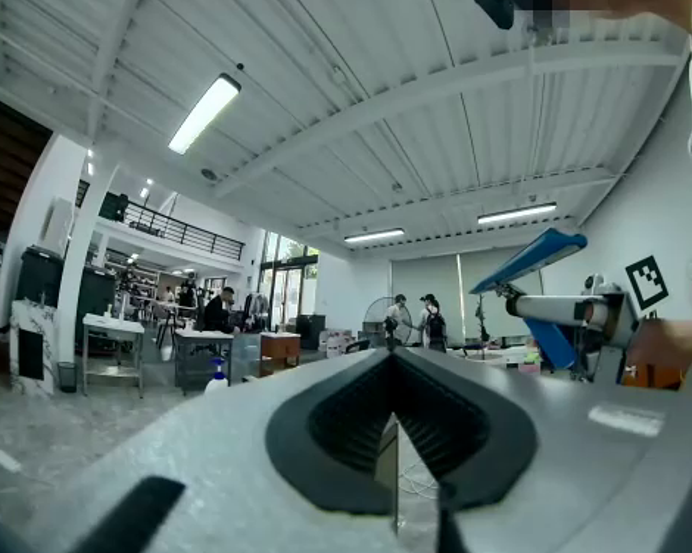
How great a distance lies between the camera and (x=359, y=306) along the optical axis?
17.427 ft

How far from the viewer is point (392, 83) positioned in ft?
4.32

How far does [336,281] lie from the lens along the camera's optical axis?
5560 mm

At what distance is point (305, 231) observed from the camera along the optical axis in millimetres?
4474

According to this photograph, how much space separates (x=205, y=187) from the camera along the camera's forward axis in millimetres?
3014

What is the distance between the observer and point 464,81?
1038 millimetres

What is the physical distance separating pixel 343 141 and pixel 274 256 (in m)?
4.36

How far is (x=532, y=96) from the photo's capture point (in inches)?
40.65

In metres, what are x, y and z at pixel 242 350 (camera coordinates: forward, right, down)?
(4.241, -2.031, 1.467)

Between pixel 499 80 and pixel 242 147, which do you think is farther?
pixel 242 147

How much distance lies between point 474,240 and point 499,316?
1763 mm

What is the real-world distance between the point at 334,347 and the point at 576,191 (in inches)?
217.61

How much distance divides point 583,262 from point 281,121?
219.54 inches

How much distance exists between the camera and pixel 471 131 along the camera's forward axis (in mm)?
1659

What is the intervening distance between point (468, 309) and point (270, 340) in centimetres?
398.5

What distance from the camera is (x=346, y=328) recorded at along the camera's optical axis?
17.766 ft

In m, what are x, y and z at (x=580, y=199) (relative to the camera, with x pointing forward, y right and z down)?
(2.356, 3.955, -1.195)

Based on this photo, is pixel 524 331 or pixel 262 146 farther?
pixel 524 331

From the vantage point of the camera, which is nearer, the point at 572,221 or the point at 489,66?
the point at 489,66

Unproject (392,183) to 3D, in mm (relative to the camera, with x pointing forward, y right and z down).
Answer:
(2750, 602, -1252)

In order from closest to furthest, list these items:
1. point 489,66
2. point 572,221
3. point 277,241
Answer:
point 489,66 < point 572,221 < point 277,241

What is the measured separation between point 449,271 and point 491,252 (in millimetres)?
1021

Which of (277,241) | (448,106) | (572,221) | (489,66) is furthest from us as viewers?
(277,241)
